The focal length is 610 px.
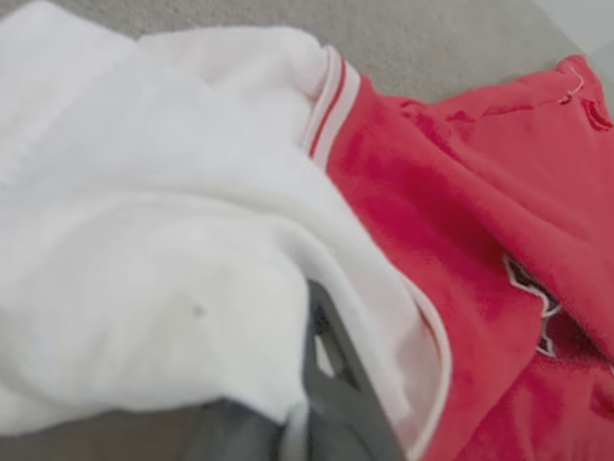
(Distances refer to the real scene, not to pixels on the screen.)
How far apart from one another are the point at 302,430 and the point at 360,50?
16.6cm

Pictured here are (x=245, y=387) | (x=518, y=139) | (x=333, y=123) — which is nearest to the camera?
(x=245, y=387)

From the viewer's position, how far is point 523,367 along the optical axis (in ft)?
0.58

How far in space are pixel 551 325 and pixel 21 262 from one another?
0.17 m

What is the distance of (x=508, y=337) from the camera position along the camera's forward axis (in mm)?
177

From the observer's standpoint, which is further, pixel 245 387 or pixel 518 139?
pixel 518 139

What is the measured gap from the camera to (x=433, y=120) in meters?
0.21

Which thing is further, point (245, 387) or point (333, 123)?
point (333, 123)

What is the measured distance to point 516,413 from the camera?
0.18 m

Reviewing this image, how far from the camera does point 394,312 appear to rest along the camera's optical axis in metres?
0.12

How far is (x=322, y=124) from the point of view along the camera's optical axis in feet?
0.51

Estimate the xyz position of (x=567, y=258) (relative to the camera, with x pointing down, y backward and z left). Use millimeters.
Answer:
(9, -198, -83)

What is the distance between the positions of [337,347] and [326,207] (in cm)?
2.8

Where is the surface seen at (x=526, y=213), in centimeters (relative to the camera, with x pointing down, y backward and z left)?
(-0.6, -19.2, -6.8)

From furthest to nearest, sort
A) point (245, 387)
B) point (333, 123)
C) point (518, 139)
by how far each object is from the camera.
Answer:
1. point (518, 139)
2. point (333, 123)
3. point (245, 387)

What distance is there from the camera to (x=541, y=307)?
0.19 m

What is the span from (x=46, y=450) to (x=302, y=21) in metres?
0.15

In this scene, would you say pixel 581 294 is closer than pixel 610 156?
Yes

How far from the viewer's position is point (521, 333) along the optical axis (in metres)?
0.18

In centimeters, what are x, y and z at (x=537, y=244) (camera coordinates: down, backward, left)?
(0.4, -19.1, -7.1)

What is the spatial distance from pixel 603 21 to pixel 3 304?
82.1 cm

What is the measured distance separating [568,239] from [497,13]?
0.16 metres

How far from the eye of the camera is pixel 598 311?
0.20 meters
